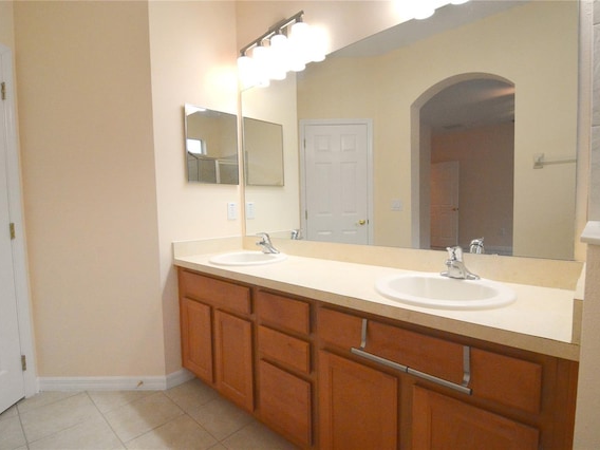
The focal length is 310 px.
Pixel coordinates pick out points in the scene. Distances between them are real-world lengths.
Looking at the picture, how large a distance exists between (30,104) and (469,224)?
243cm

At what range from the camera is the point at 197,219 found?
2013 mm

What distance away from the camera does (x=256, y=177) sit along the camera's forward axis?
221cm

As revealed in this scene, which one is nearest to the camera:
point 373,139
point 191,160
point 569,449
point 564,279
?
point 569,449

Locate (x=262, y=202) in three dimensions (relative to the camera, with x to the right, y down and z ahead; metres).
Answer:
(-0.26, -0.16, 2.20)

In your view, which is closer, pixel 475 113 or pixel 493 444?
pixel 493 444

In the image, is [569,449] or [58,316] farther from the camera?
[58,316]

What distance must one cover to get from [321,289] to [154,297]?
122cm

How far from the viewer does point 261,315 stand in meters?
1.41

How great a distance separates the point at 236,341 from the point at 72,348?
1152mm

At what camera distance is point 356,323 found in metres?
1.05

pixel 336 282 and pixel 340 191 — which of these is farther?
pixel 340 191

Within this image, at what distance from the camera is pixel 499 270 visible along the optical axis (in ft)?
4.01

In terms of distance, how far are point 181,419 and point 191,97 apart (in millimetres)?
1855

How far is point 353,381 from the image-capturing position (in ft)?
3.53

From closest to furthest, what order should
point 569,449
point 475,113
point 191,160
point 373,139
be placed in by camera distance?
point 569,449
point 475,113
point 373,139
point 191,160

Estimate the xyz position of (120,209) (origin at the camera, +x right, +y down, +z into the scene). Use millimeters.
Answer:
(-1053, -90, 1837)

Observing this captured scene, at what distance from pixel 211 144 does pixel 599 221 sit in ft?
6.31

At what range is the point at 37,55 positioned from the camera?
1795 millimetres

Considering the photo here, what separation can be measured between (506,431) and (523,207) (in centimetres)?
80

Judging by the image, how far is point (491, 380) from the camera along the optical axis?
0.80 meters

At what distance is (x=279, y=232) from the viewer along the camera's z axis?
2077 mm

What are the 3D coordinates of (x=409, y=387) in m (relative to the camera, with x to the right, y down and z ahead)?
(0.33, 0.49, 0.95)
